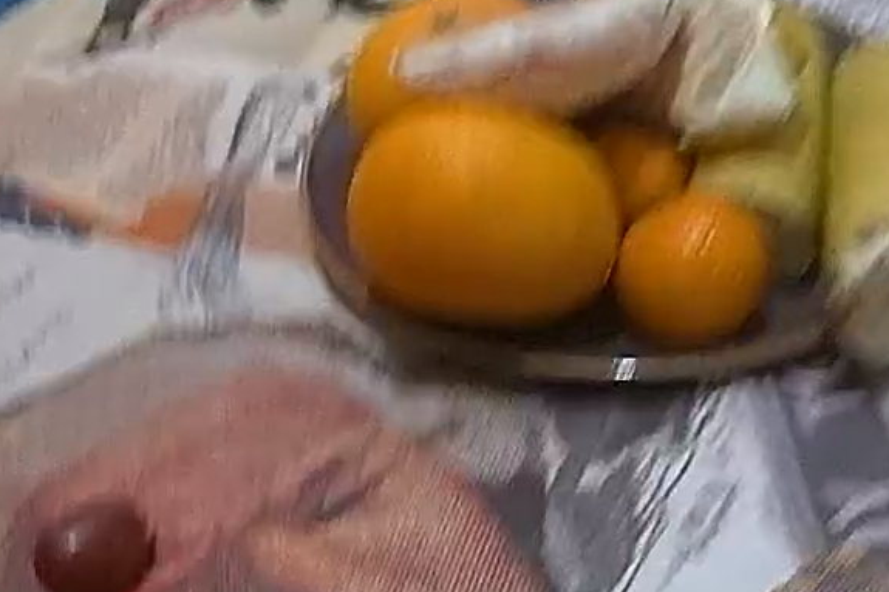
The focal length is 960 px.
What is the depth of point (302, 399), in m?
0.233
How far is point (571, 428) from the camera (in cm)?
21.6
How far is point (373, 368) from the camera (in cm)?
24.1
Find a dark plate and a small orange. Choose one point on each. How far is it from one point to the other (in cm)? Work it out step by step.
Dark plate: at (592, 347), depth ~ 22.1 cm
Small orange: at (696, 261), depth ~ 20.7 cm
Offset across the image ~ 2.8 cm
Depth offset = 22.1 - 20.7 = 1.4 cm
Total distance = sqrt(offset across the image**2 + depth offset**2) = sqrt(2.8**2 + 1.4**2) = 3.1 cm
